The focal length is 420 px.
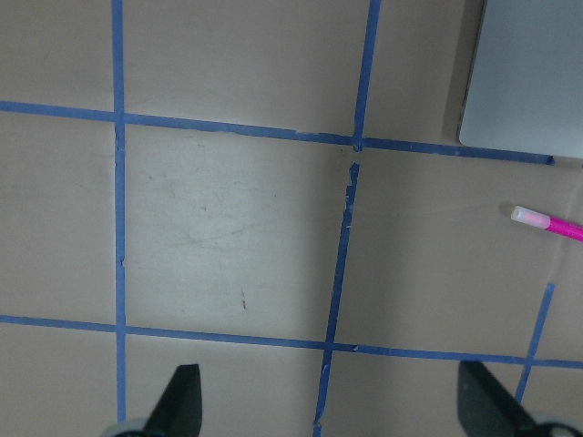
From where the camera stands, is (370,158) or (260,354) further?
(260,354)

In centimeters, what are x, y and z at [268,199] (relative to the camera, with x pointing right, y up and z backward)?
(-2.7, 2.2, -44.7)

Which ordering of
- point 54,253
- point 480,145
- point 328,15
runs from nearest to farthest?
point 328,15, point 480,145, point 54,253

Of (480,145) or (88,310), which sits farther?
(88,310)

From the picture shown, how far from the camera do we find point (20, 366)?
1.639 feet

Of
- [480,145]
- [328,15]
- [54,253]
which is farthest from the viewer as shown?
[54,253]

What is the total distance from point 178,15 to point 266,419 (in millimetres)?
463

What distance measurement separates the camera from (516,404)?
0.115 metres

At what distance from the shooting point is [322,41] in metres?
0.403

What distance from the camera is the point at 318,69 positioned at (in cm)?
41.1

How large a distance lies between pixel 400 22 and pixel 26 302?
1.632 ft

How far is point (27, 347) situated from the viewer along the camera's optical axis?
493 mm

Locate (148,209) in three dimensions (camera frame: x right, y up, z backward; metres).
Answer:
(-0.154, 0.011, -0.448)

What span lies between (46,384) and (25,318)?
0.295ft

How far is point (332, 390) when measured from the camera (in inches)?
20.19

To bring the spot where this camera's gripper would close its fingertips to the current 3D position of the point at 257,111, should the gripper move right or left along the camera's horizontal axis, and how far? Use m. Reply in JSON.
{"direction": "left", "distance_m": 0.049}

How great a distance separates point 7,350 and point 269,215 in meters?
0.351

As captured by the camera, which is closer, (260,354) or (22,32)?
(22,32)

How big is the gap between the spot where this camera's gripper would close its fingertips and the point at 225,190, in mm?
308

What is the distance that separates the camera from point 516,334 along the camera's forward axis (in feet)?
1.622

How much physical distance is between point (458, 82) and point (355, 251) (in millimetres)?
201

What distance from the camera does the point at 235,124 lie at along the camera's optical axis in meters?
0.424

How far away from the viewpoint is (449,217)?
0.454m

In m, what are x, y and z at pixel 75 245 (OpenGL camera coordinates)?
(-0.237, -0.027, -0.458)

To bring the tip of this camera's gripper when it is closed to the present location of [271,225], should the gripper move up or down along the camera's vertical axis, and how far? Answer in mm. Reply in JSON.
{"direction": "up", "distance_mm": 52}

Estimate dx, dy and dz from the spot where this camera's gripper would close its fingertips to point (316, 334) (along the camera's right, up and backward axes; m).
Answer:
(0.014, -0.076, -0.331)

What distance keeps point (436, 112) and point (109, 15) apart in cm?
32.8
